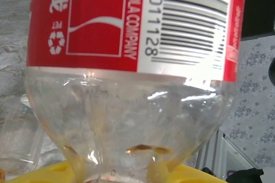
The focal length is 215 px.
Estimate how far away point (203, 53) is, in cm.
5.7
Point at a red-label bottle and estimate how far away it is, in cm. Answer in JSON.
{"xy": [131, 117], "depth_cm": 5.7}
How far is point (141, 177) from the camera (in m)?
0.060
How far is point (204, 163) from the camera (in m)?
0.567
